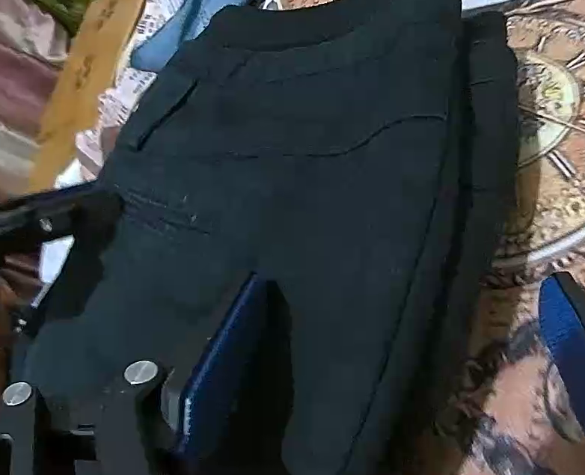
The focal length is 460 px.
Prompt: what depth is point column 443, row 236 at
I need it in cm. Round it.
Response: 11 centimeters

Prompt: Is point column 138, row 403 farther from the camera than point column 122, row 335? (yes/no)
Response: no

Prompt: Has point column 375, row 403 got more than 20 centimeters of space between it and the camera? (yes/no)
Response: no

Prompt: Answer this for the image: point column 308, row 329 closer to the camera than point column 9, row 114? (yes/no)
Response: yes

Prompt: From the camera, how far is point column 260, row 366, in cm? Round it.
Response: 12 centimeters

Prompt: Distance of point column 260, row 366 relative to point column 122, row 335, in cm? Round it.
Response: 7 centimeters

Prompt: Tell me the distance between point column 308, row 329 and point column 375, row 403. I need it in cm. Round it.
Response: 3 centimeters

